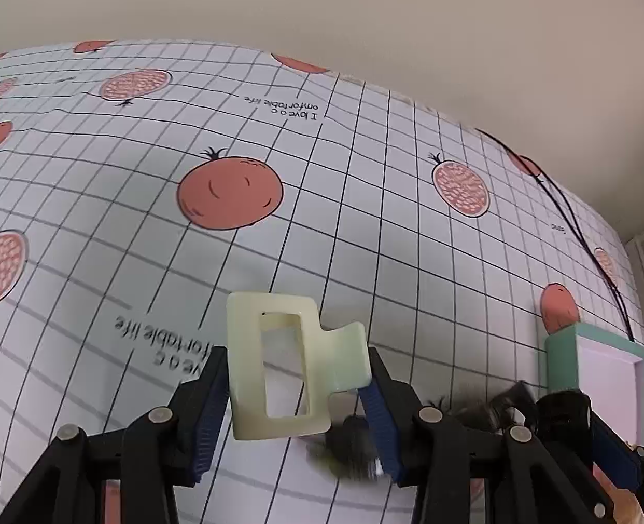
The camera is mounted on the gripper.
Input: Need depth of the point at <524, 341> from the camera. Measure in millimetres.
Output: Approx. 194 mm
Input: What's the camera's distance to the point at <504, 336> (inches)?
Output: Approx. 7.5 in
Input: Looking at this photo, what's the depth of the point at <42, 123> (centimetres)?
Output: Approx. 18.6 cm
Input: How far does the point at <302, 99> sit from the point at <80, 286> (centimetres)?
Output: Approx. 22.7 cm
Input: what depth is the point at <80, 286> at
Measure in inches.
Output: Approx. 5.4 in
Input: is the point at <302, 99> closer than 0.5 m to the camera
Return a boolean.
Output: True
